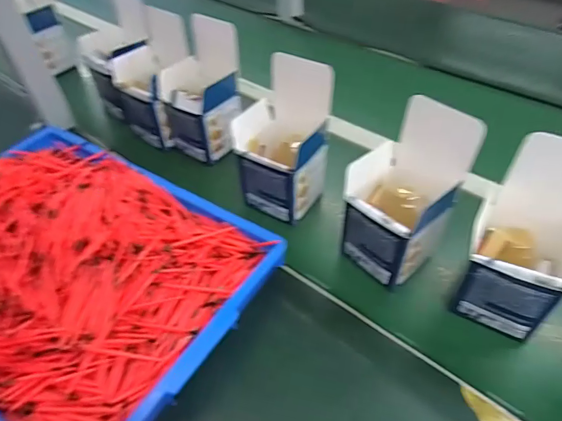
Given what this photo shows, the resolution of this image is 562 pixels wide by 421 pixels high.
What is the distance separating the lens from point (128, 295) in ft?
1.352

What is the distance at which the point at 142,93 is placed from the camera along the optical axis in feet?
1.927

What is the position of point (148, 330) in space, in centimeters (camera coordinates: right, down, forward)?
(-13.0, 11.8, 40.0)

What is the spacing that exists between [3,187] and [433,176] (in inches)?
18.73

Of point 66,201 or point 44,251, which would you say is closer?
point 44,251

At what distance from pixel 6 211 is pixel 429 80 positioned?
30.84 inches

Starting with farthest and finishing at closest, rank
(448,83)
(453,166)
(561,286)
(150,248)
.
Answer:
1. (448,83)
2. (150,248)
3. (453,166)
4. (561,286)

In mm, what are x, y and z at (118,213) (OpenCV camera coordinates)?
(-178, 3, 447)

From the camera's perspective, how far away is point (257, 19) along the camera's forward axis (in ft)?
3.117

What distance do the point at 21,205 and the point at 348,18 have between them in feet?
2.553

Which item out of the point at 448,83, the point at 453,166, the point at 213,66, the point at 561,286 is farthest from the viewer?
the point at 448,83

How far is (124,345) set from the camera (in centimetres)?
39.2

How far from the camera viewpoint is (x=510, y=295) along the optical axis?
1.221ft

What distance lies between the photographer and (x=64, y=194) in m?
0.463

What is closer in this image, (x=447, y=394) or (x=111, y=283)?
(x=447, y=394)

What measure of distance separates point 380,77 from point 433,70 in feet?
0.364

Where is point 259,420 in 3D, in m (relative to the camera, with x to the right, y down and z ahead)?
(-0.021, 0.199, 0.383)

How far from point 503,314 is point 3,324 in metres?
0.479

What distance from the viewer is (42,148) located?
573 mm

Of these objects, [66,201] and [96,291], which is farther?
[66,201]

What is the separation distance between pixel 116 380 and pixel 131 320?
0.189ft

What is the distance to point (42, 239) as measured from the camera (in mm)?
416

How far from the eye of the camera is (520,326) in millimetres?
391
